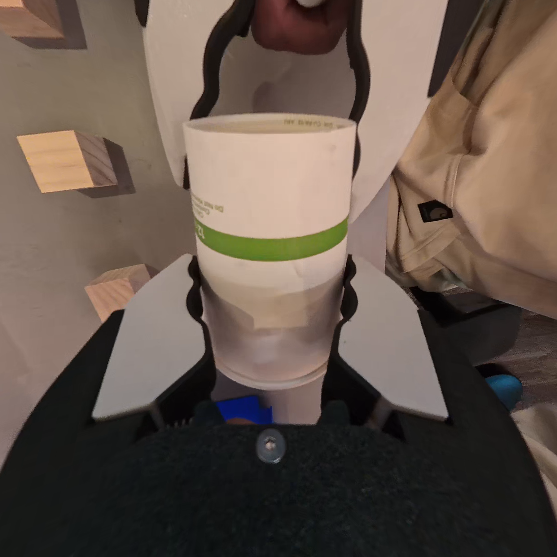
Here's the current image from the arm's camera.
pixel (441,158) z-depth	0.288 meters
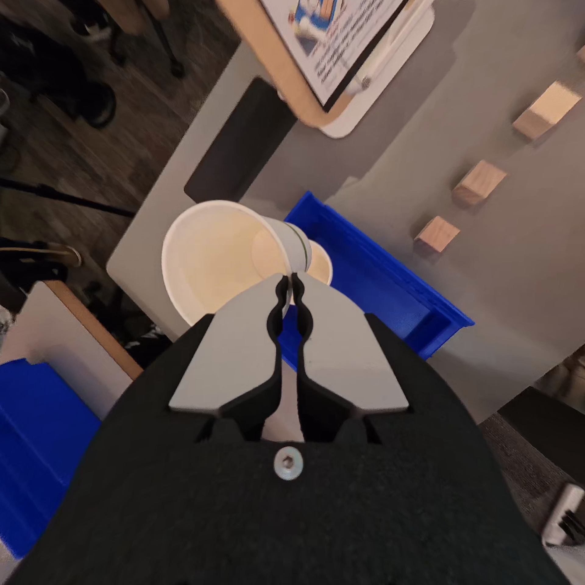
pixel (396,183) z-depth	0.409 meters
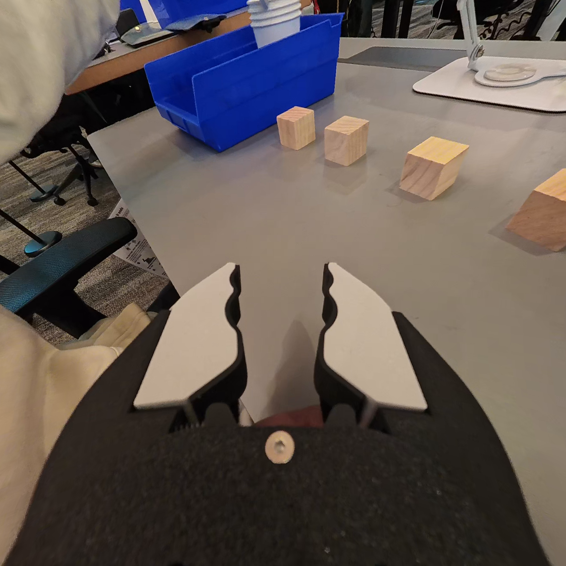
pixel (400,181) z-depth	0.259 meters
